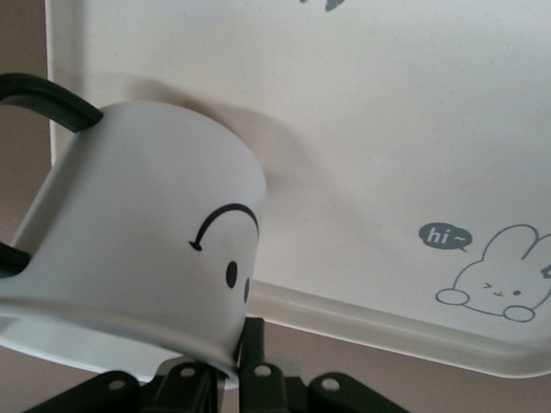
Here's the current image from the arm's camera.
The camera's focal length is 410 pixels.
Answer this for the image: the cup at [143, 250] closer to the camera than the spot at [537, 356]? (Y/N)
Y
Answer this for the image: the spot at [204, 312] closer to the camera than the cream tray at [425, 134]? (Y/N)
Y
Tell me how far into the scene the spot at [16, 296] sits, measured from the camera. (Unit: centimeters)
10.7 cm
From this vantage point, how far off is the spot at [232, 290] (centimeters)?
13.6 cm
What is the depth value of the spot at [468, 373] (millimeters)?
267 mm
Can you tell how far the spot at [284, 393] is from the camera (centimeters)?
10.9 cm
